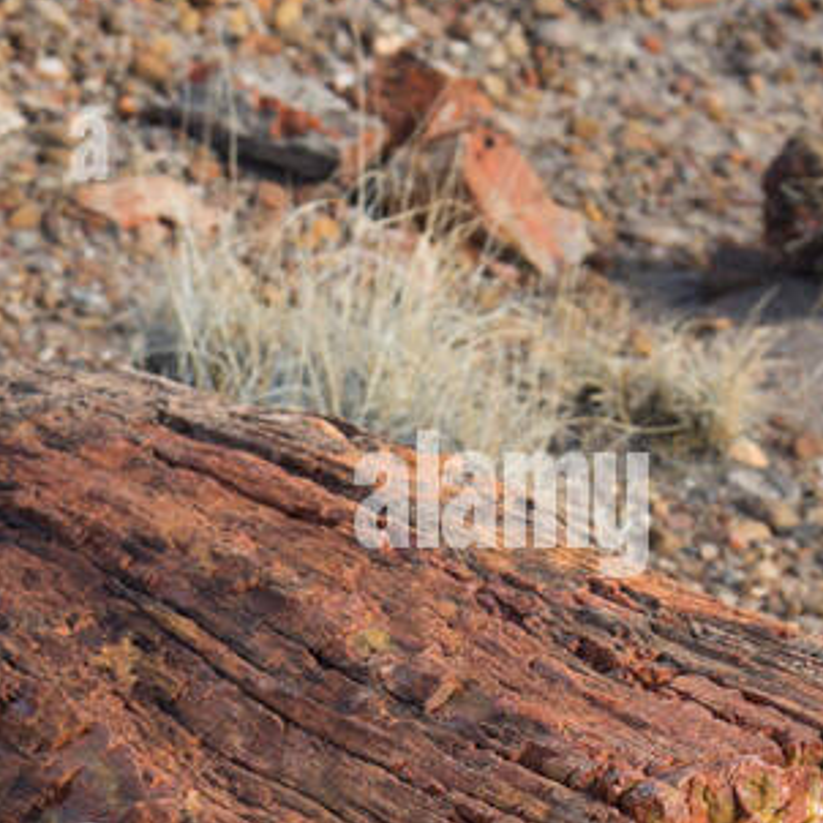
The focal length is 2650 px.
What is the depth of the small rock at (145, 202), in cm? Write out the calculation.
Opposite edges: (68, 201), (221, 210)
True size ~ 31.7 cm
Size in the image = sqrt((221 - 68)**2 + (210 - 201)**2) = 153 px
Depth = focal length * true size / size in the image = 2650 * 31.7 / 153 = 549.1 cm
